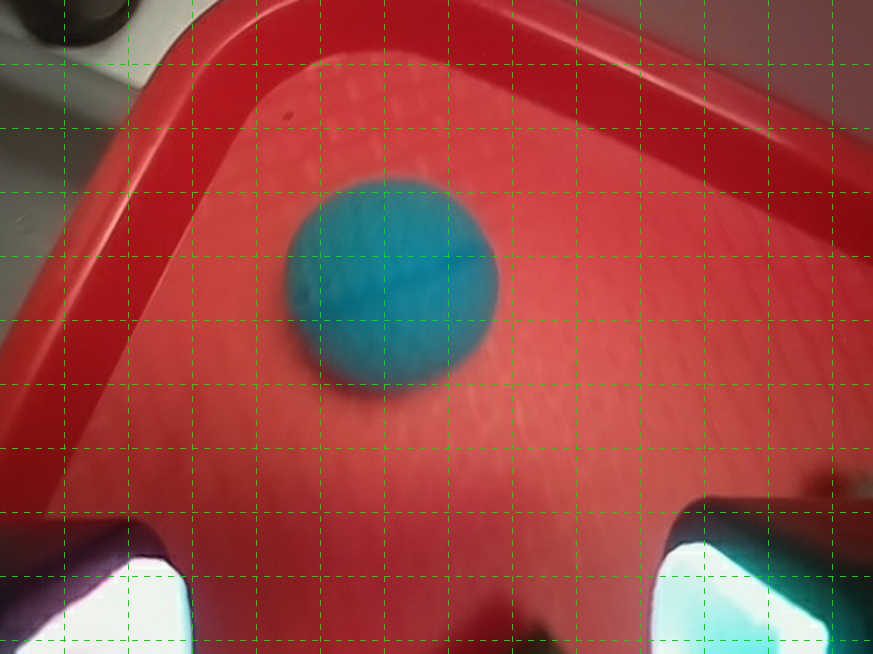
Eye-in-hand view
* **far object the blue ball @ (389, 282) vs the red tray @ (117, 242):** the red tray
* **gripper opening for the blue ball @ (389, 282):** 3.8 centimeters
